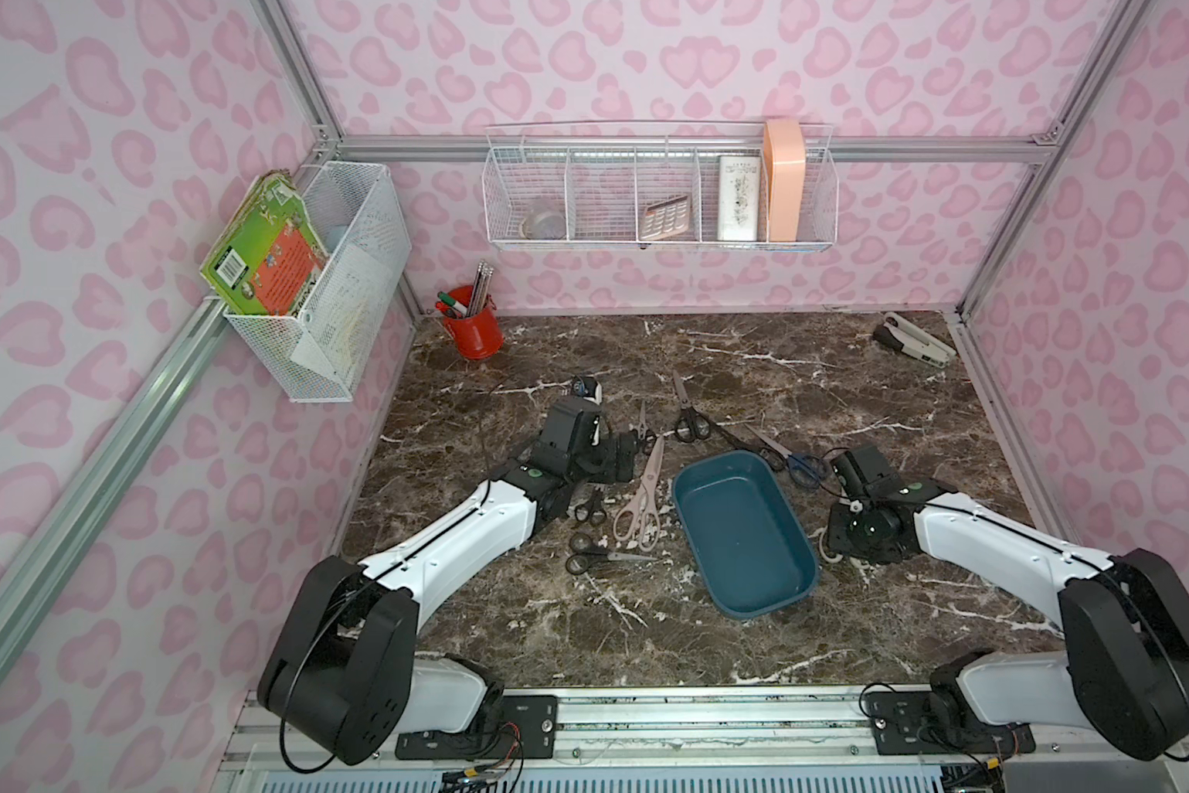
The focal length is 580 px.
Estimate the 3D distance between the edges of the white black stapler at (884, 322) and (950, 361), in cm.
14.3
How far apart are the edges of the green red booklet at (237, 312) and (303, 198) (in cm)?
18.3
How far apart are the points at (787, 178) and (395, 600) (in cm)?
71.5
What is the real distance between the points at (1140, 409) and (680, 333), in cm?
76.1
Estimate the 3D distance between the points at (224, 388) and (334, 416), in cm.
25.8
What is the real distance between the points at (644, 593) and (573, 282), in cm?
64.3
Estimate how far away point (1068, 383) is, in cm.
99.2
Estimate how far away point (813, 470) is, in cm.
98.3
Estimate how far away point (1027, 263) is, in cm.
108.7
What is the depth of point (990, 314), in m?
1.213
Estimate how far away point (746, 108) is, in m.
0.950
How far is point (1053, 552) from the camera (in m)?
0.502
